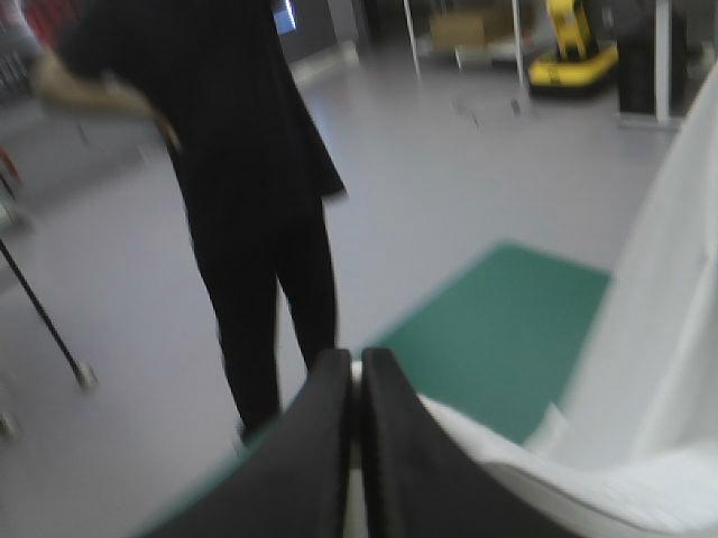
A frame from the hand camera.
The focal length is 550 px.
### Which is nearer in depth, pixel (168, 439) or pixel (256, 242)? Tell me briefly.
I'd say pixel (256, 242).

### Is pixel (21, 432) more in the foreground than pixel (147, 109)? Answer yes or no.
No

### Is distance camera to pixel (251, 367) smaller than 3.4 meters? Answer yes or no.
Yes

